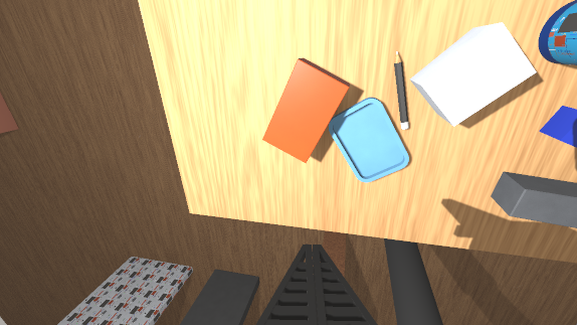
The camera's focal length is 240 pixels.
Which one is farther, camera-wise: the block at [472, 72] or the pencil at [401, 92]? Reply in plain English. The pencil, it's more distant.
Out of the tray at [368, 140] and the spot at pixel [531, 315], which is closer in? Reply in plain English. It's the tray at [368, 140].
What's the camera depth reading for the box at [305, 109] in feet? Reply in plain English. About 1.0 feet.
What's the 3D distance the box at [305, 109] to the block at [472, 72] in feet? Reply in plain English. Somewhere around 0.6 feet.
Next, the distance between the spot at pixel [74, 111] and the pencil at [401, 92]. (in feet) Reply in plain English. Close to 6.6 feet.
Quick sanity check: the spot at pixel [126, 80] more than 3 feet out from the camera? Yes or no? Yes
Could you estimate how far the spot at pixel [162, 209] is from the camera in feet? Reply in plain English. That's 5.9 feet.
